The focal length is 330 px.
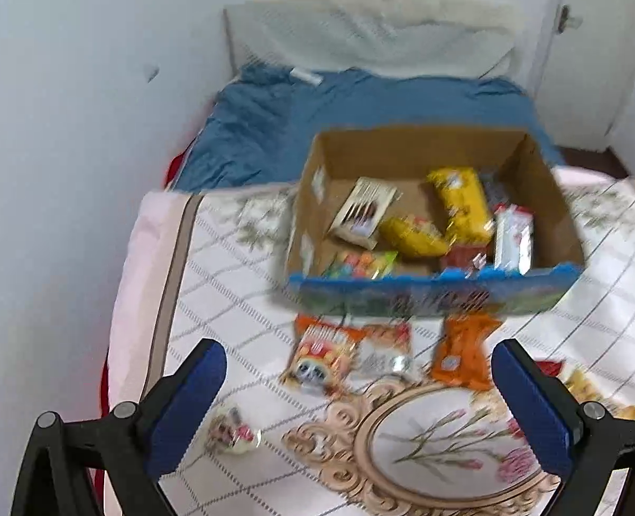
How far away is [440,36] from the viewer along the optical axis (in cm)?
121.0

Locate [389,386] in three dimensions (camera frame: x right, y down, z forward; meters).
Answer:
(0.079, 0.147, 0.344)

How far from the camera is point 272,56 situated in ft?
4.58

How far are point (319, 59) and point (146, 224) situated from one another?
1329 mm

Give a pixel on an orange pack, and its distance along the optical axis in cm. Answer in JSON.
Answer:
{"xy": [463, 346], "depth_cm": 33.1}

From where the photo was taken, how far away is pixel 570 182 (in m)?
0.45

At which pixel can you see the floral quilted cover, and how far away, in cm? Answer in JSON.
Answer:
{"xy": [249, 278], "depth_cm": 43.3}

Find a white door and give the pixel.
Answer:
[614,18]

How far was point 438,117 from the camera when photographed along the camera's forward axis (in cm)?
115.5

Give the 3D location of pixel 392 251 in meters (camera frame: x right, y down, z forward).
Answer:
(0.100, -0.008, 0.427)

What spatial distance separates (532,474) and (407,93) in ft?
4.71

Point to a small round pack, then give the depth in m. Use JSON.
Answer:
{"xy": [231, 431], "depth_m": 0.299}

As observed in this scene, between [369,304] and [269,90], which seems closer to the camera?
[369,304]

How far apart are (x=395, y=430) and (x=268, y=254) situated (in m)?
0.28

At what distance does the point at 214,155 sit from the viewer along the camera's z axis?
1.08 metres

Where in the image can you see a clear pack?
(387, 352)

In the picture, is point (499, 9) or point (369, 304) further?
point (499, 9)

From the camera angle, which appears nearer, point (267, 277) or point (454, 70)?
point (267, 277)

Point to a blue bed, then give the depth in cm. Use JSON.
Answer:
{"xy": [366, 108], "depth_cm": 123.0}

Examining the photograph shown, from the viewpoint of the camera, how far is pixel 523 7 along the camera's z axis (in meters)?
1.01

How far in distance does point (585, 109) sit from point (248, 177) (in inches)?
82.30

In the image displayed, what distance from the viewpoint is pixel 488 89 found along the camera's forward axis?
1237 mm

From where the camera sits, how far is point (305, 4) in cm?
118.0
